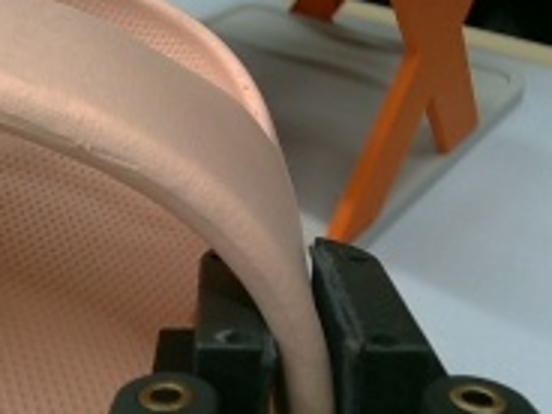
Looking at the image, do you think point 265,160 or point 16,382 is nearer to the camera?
point 265,160

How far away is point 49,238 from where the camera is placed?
0.168 metres

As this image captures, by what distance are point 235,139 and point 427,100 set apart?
0.730ft

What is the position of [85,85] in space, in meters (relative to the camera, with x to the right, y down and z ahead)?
(-0.022, -0.014, 0.076)

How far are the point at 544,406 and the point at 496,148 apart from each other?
17.8 cm

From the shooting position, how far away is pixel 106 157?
0.072 m

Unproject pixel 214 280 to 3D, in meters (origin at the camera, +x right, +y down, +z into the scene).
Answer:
(-0.009, 0.010, 0.089)

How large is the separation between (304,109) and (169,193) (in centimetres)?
33.6

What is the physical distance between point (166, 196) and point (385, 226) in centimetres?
25.7

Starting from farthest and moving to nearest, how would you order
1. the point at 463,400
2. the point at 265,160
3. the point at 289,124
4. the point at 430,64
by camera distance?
the point at 289,124, the point at 430,64, the point at 265,160, the point at 463,400

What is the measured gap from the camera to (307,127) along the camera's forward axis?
0.387 metres

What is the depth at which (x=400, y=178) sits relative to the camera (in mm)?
343

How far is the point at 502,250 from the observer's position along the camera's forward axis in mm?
314

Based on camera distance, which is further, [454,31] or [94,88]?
[454,31]

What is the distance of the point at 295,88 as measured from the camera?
0.426 metres

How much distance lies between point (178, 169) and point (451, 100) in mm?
273

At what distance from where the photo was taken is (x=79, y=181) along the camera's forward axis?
0.548ft

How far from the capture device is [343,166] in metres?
0.354

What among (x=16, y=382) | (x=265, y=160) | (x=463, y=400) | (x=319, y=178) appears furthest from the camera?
(x=319, y=178)

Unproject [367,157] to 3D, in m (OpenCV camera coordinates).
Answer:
(0.038, -0.021, 0.282)

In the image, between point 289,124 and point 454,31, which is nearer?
point 454,31

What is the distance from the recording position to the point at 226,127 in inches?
3.68

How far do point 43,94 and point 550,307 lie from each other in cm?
26.2
